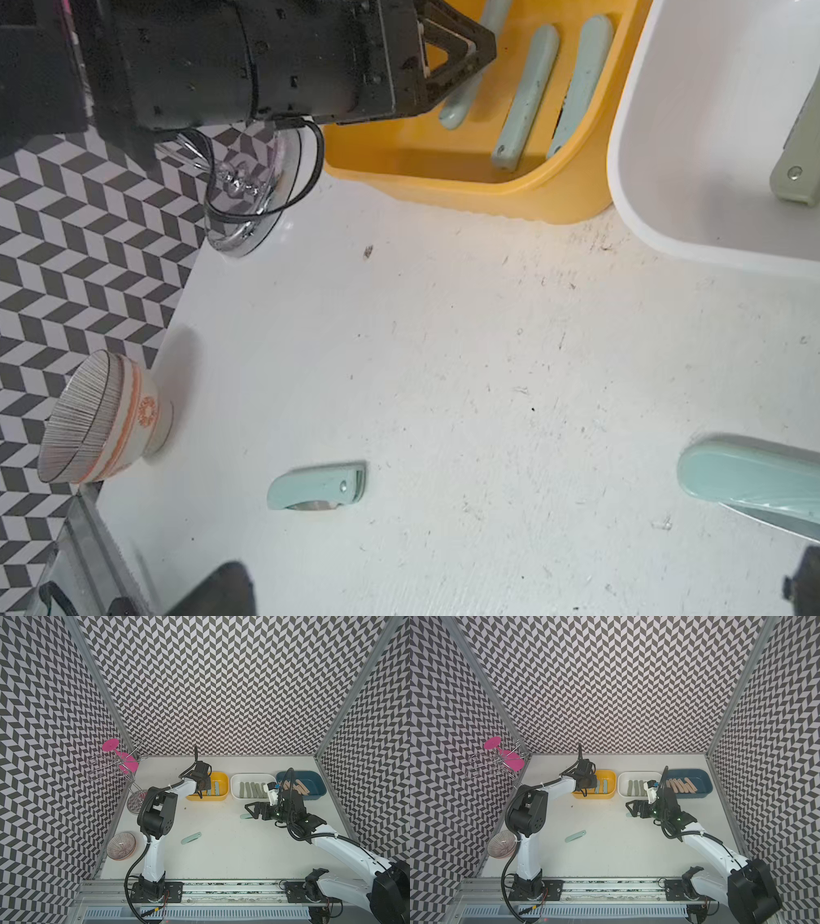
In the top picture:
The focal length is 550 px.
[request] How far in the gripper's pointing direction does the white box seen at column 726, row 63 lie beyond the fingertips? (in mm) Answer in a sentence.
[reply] The approach depth from the fingertips to the white box seen at column 726, row 63 is about 244 millimeters.
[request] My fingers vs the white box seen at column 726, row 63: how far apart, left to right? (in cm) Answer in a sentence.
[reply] Measured left/right from the fingertips, the white box seen at column 726, row 63 sits 12.5 centimeters to the right.
